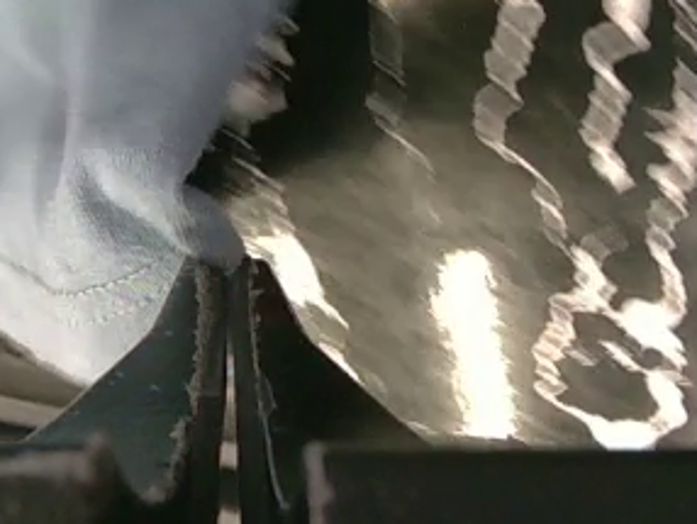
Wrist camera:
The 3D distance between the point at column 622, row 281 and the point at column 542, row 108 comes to 0.034 metres.
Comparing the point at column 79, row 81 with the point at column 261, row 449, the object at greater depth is the point at column 79, row 81.
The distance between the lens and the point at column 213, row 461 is 0.082 metres.
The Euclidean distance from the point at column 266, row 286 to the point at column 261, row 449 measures 0.052 metres.
